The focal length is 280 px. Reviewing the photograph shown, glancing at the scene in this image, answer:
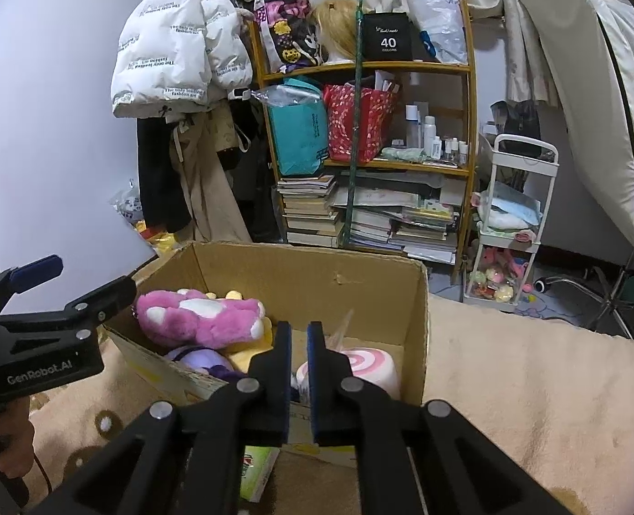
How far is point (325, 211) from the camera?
3.262 feet

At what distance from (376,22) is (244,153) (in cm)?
70.1

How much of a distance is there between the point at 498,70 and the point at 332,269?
41.92 inches

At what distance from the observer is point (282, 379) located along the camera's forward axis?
83 millimetres

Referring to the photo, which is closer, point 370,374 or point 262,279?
point 370,374

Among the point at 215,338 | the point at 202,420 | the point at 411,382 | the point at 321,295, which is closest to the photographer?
the point at 202,420

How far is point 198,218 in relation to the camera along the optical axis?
1.044m

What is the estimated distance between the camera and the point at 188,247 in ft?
0.932

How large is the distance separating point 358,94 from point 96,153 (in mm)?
1016

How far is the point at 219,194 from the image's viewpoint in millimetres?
1003

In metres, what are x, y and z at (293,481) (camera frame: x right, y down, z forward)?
(-0.015, 0.181, 0.173)

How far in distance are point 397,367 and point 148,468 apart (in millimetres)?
255

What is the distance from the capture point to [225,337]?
21.4 cm

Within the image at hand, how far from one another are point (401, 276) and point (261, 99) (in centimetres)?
79.3

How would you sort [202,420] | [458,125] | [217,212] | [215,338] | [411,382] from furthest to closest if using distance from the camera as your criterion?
[217,212], [458,125], [215,338], [411,382], [202,420]

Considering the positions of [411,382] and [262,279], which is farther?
[262,279]

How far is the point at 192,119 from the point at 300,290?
0.858 m

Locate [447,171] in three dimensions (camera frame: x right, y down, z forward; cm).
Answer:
(40.6, -26.1, 77.0)

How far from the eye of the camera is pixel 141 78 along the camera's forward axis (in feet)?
1.670

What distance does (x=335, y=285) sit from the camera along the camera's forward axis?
10.45 inches

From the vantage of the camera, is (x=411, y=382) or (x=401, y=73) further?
(x=401, y=73)

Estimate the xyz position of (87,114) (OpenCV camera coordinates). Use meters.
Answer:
(-0.907, -0.581, 0.727)

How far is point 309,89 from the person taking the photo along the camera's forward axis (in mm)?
774
